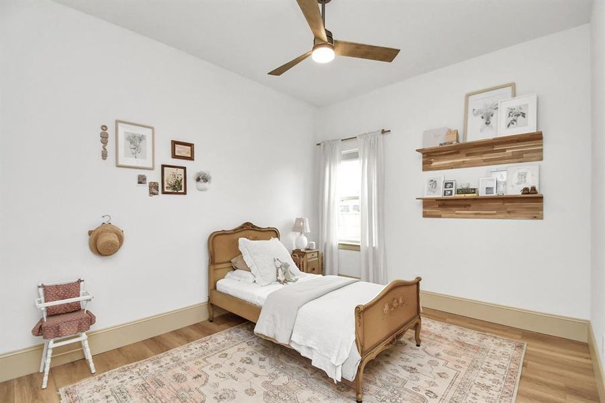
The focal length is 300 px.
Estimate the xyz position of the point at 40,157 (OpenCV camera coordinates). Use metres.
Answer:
(-2.20, -0.37, 2.49)

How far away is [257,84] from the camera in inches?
168

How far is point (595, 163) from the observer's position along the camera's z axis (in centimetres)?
251

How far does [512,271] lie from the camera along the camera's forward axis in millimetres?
3287

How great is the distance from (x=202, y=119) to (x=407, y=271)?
11.1 ft

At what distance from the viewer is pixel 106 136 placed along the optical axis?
2830 millimetres

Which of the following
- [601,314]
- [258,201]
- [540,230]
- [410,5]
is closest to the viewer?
[601,314]

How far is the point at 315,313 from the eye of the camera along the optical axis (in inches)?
91.3

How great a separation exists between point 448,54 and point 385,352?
335cm

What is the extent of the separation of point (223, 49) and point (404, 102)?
8.20 feet

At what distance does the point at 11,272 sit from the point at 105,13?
2.38m

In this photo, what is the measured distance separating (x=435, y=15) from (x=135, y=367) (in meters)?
4.12

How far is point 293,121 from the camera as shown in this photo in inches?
192

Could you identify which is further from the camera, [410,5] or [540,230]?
[540,230]

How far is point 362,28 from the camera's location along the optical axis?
2941 mm

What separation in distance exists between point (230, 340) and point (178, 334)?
2.10 ft

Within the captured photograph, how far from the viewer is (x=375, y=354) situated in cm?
217

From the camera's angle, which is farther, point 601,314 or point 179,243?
point 179,243

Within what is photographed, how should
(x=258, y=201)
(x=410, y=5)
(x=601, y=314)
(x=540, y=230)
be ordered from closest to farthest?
1. (x=601, y=314)
2. (x=410, y=5)
3. (x=540, y=230)
4. (x=258, y=201)

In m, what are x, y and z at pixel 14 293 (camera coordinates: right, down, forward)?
(-2.30, 0.74, 2.36)

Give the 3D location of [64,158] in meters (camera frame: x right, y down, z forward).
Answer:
(-2.10, -0.38, 2.60)

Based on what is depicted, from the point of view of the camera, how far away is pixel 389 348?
9.09ft

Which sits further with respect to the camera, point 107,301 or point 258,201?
point 258,201
